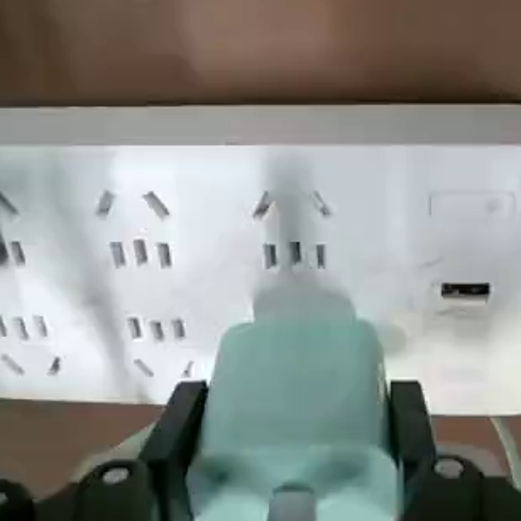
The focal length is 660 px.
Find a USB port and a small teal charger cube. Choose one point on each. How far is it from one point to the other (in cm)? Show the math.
USB port: pixel (455, 291), depth ≈ 17.0 cm
Small teal charger cube: pixel (296, 418), depth ≈ 13.1 cm
Difference across the image ≈ 4.3 cm
Depth difference = 17.0 - 13.1 = 3.9 cm
Straight-line distance = sqrt(difference across the image^2 + depth difference^2) = sqrt(4.3^2 + 3.9^2) = 5.8 cm
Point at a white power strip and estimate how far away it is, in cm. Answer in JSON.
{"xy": [146, 220], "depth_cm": 16.7}
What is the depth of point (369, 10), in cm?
16.7
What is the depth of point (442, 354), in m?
0.179
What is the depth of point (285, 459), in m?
0.125
